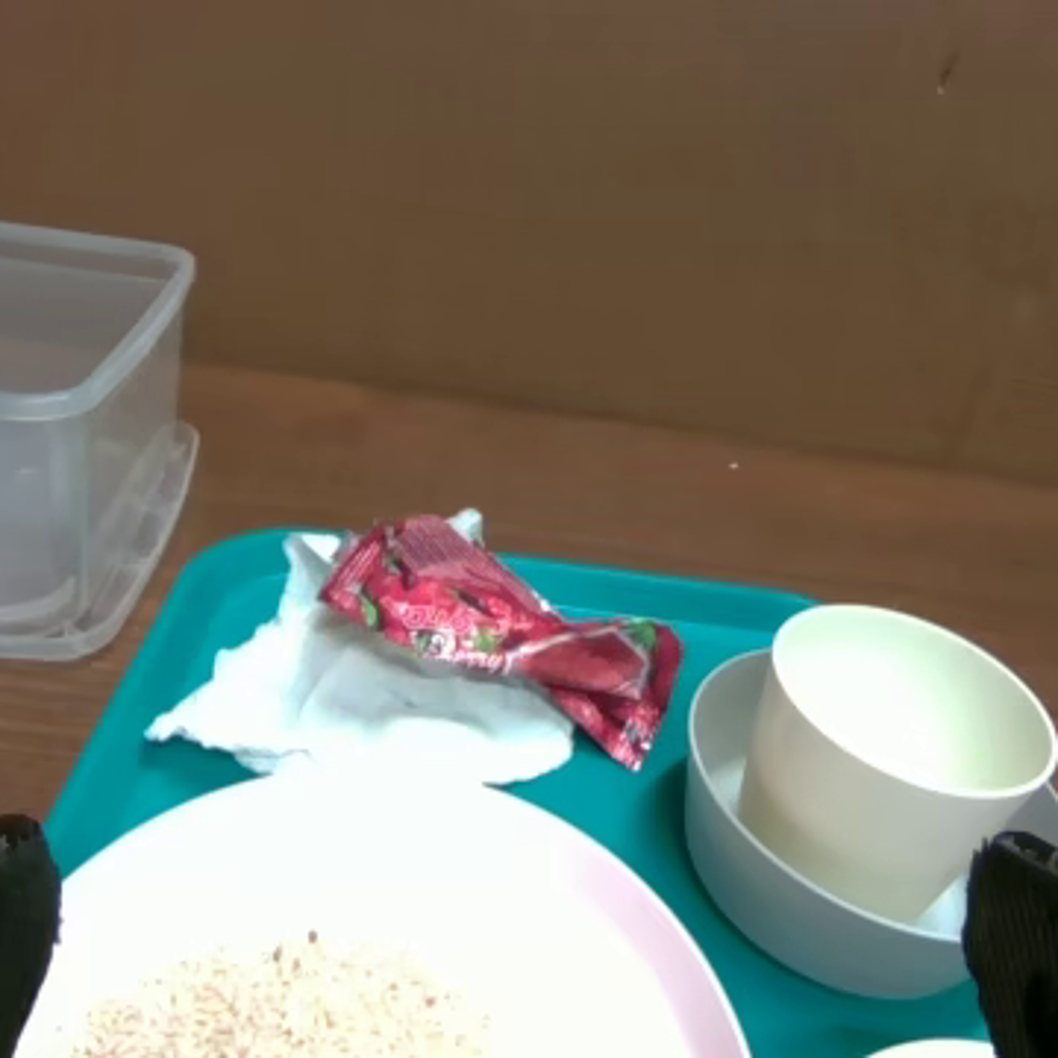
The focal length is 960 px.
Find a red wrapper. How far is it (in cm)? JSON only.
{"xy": [418, 583], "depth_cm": 33.2}
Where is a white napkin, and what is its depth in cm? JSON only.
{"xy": [321, 695], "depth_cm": 33.4}
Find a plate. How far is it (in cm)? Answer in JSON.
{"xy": [433, 868], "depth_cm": 28.4}
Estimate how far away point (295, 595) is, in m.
0.352
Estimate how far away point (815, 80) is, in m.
0.517
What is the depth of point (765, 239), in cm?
56.1
